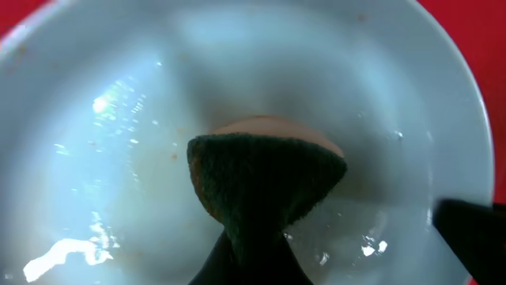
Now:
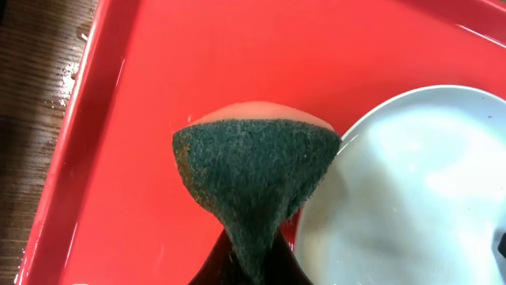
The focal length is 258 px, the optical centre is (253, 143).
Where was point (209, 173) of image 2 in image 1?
moved
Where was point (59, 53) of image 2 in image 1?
out of view
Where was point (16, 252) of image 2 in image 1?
out of view
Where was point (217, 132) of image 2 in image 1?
moved
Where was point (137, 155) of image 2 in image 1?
out of view
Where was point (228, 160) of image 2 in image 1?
moved
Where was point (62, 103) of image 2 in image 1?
out of view
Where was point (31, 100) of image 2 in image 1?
out of view
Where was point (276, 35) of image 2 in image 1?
out of view
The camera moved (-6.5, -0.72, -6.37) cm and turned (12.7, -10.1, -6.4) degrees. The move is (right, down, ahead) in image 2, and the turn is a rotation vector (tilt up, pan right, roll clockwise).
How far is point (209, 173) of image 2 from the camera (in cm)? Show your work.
In image 1: it moved, so can't triangulate
Estimated depth ≈ 6.9 cm
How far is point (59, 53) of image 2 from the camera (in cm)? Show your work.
In image 1: out of view, so can't triangulate
Estimated depth ≈ 12.8 cm
